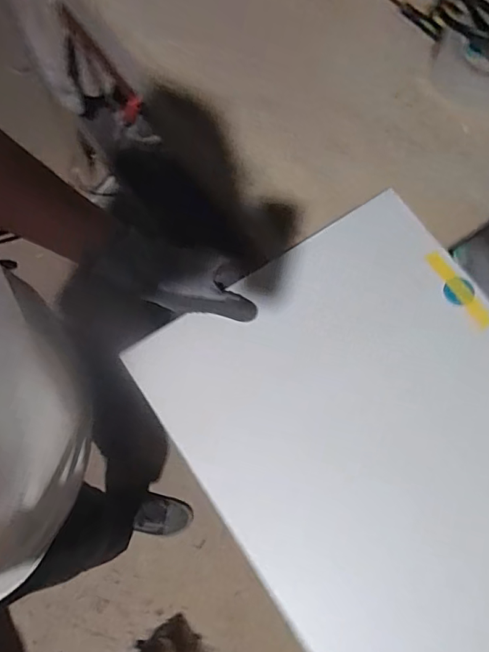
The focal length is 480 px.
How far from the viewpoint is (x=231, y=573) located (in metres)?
1.276

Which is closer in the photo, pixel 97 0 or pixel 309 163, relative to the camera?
pixel 309 163

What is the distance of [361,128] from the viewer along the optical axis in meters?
0.662

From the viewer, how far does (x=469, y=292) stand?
1.813ft

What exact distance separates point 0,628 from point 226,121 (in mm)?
1415

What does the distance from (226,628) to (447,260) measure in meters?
1.163

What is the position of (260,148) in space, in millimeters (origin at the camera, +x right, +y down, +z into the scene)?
(21, -223, 656)

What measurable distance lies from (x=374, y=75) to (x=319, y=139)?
13.6 centimetres

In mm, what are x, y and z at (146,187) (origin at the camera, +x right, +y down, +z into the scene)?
(-289, -392, 1481)

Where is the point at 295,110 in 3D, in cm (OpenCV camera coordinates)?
(6.9, -28.2, 68.6)

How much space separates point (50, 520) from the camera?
0.503 m

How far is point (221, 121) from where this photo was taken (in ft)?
2.148

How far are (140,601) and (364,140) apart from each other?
4.184ft

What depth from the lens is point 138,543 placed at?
132.6 centimetres

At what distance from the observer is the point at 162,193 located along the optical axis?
1.469 meters

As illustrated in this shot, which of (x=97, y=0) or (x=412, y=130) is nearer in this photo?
(x=412, y=130)

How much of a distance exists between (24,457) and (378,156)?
531 mm

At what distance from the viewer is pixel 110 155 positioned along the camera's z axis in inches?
58.16

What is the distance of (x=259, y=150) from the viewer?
0.657m

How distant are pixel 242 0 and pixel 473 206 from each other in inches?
18.91
